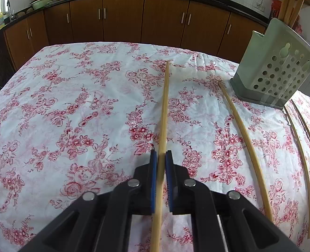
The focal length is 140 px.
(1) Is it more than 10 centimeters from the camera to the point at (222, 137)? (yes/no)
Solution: Yes.
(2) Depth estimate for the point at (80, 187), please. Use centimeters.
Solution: 10.5 centimeters.
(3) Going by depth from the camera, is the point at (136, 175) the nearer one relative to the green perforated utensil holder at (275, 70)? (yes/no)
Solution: Yes.
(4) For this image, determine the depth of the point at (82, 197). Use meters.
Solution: 0.065 meters.
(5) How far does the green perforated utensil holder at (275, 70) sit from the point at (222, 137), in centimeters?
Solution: 13.6 centimeters.
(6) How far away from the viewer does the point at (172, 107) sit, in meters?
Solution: 0.171 meters.
